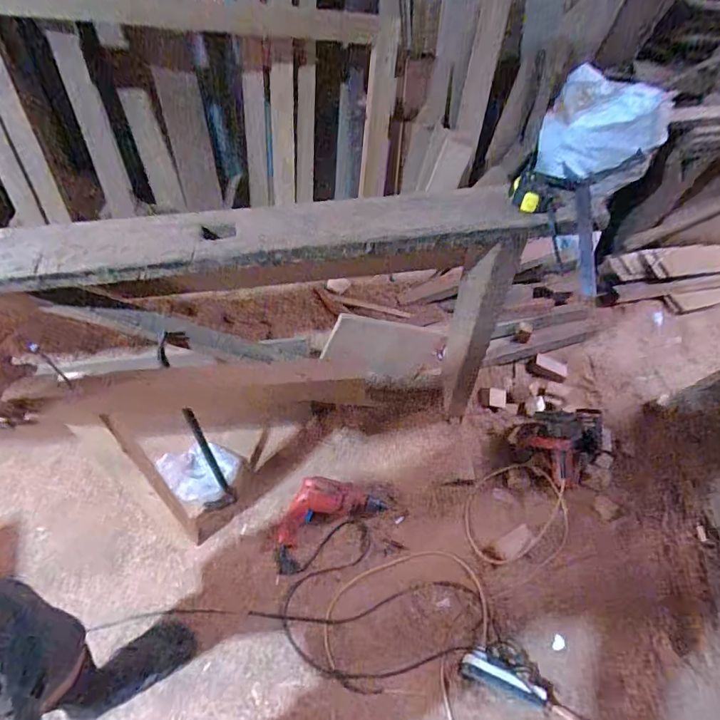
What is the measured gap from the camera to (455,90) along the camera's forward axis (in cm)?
99.8

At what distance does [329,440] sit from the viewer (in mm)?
1390

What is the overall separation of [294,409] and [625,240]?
133.9 cm

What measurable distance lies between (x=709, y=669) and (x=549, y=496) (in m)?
0.53

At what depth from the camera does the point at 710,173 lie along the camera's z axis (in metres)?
1.50

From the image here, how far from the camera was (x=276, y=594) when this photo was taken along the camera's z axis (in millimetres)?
1239

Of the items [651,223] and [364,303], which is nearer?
[364,303]

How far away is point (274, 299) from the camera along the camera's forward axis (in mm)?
1505

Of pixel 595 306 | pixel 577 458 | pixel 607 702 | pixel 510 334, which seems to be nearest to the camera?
pixel 607 702

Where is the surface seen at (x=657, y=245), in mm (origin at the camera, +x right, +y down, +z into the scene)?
(1125, -432, 1814)

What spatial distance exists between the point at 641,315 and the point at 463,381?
949 mm

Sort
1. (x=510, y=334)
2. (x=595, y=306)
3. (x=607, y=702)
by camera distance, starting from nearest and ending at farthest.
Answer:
(x=607, y=702) < (x=510, y=334) < (x=595, y=306)

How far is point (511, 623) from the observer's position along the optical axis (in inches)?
49.32

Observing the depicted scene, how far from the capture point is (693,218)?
1676mm

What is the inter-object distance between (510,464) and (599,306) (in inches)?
30.29

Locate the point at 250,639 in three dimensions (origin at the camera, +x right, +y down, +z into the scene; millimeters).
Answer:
(-268, 686, 1177)

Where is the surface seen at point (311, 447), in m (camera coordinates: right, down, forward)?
(-0.142, 0.254, 1.395)

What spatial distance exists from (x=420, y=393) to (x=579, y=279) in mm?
813

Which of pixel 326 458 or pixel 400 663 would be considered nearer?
pixel 400 663

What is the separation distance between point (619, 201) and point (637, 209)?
4.34 inches

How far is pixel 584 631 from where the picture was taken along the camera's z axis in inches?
49.03

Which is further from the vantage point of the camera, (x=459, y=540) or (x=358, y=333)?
(x=459, y=540)

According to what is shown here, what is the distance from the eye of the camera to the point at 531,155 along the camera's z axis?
4.409 feet
